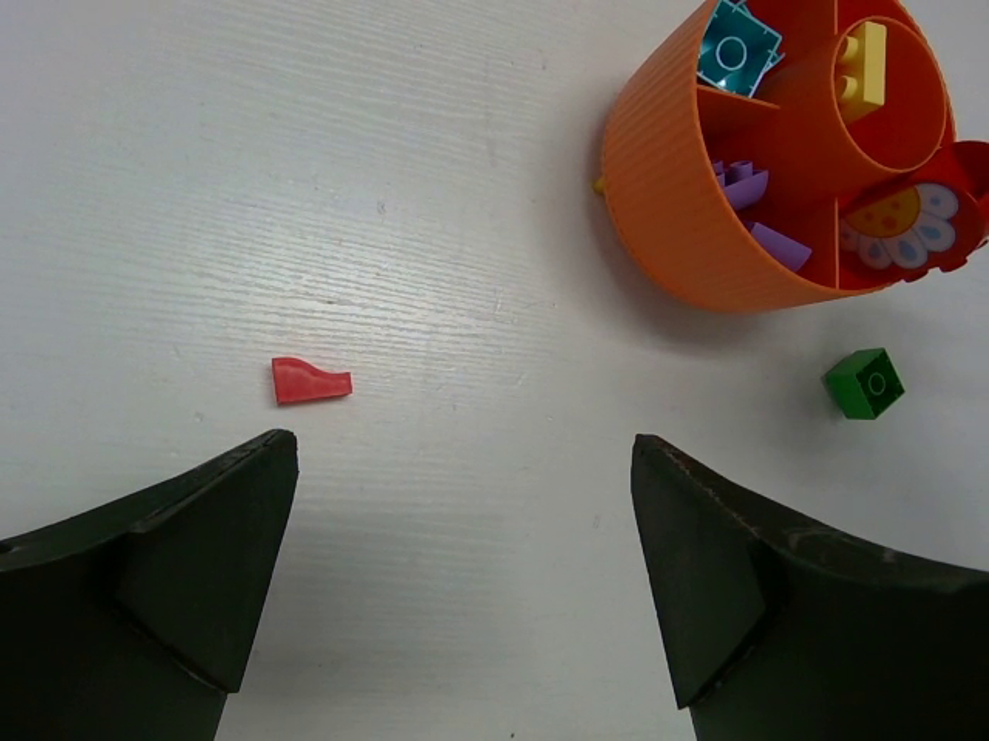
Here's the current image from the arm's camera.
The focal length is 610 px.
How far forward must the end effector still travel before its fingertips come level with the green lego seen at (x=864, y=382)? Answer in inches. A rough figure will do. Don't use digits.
six inches

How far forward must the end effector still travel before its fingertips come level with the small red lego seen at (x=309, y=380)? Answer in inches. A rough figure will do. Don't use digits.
three inches

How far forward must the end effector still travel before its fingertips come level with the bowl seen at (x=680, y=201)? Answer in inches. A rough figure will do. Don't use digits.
five inches

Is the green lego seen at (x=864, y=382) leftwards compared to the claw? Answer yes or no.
no

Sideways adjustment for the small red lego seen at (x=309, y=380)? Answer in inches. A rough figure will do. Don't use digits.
left: three inches

